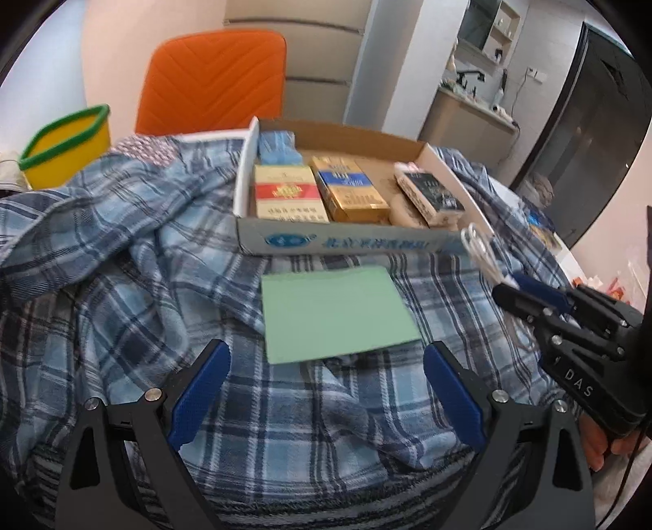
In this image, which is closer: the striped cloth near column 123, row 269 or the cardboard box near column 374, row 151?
the striped cloth

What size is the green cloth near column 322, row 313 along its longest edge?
91 mm

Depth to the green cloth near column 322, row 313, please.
154 mm

